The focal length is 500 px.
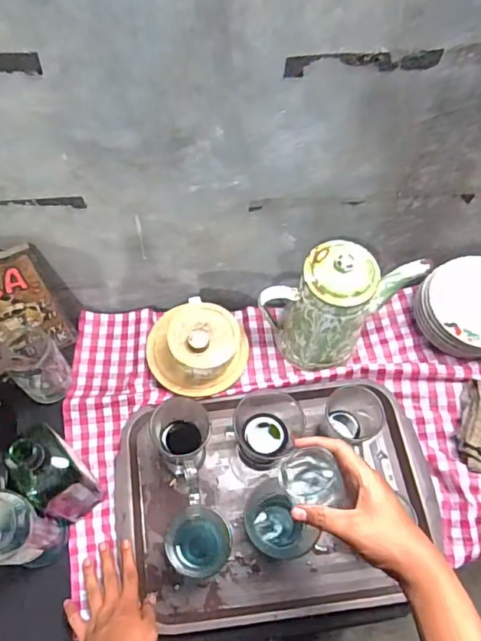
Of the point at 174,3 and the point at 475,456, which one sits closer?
the point at 174,3

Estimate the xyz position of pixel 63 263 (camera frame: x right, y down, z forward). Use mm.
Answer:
(-261, -84, 722)

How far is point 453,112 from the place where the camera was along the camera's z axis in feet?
1.836

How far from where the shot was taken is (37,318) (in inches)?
28.86

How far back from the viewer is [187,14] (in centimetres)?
43.0

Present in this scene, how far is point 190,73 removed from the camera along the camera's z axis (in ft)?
1.579

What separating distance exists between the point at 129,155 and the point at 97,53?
12.7 cm

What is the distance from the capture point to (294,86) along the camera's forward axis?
0.507 m

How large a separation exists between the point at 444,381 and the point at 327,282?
27.6 centimetres

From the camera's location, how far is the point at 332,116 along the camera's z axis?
543mm

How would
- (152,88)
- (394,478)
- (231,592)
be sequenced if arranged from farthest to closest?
(394,478)
(231,592)
(152,88)

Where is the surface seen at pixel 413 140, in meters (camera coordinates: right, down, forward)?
(0.194, -0.202, 0.588)

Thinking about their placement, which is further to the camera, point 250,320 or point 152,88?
point 250,320

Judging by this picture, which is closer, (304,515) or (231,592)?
(304,515)

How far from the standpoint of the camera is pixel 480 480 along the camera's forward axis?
0.691 m

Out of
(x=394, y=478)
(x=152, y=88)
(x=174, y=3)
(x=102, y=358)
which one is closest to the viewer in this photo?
(x=174, y=3)

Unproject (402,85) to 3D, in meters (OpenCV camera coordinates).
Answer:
(0.159, -0.233, 0.521)

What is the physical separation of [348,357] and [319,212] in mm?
236

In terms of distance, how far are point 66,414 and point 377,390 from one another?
0.481 meters

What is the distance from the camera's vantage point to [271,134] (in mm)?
558

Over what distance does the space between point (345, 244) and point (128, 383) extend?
386 mm

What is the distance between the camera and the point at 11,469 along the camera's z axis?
1.777 feet

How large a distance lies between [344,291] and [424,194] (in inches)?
6.78
